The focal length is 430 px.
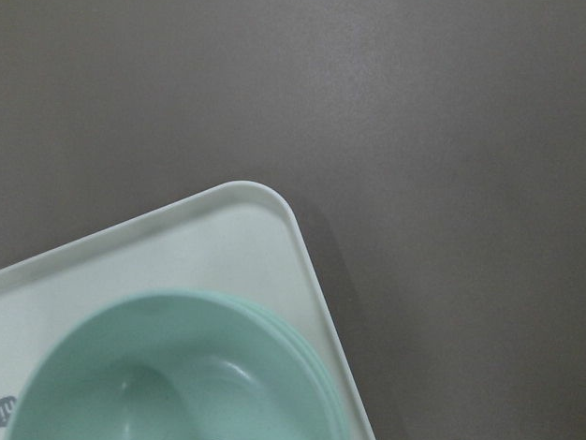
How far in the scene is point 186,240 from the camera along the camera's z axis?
0.862 feet

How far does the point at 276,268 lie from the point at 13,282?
0.167 meters

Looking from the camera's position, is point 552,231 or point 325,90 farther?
point 325,90

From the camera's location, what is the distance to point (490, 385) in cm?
22.6

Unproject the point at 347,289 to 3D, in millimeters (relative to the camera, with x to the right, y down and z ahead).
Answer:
(31, 40, 245)

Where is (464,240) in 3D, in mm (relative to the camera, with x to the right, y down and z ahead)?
(96, 11, 242)

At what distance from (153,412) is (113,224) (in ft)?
0.382

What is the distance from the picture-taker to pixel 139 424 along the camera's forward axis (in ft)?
0.712

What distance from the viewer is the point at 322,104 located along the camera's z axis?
270 millimetres

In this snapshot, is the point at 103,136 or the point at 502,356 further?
the point at 103,136

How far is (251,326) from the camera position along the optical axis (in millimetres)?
206

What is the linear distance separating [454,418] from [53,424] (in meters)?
0.192

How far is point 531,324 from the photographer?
229mm

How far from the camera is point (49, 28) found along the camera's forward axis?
310mm

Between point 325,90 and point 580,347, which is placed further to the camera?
point 325,90

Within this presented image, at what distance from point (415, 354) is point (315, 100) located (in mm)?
160

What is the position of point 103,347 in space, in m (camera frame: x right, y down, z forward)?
(-0.086, 0.058, 0.198)

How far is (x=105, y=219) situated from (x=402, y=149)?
0.621ft

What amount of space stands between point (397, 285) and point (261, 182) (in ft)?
0.330

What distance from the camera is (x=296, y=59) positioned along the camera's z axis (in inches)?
10.95

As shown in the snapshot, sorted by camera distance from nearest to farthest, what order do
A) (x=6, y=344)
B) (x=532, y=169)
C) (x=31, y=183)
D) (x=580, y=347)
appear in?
(x=580, y=347) → (x=532, y=169) → (x=6, y=344) → (x=31, y=183)

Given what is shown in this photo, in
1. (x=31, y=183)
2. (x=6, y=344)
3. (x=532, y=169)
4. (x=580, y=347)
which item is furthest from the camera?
(x=31, y=183)

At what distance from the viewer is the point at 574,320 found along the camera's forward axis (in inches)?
8.91
